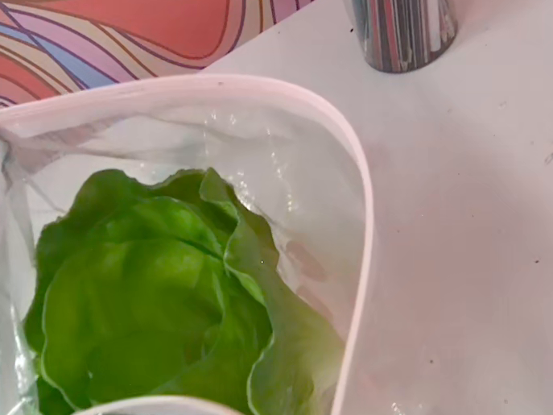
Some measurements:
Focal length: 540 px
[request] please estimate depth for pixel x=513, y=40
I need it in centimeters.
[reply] Pixel x=513, y=40 sits about 42 cm away.
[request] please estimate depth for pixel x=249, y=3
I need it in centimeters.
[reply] Pixel x=249, y=3 sits about 62 cm away.
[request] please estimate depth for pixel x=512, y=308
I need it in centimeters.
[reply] Pixel x=512, y=308 sits about 31 cm away.
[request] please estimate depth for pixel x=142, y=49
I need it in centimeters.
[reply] Pixel x=142, y=49 sits about 62 cm away.
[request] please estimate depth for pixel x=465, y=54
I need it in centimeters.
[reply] Pixel x=465, y=54 sits about 44 cm away.
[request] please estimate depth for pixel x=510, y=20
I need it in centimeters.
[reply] Pixel x=510, y=20 sits about 44 cm away.
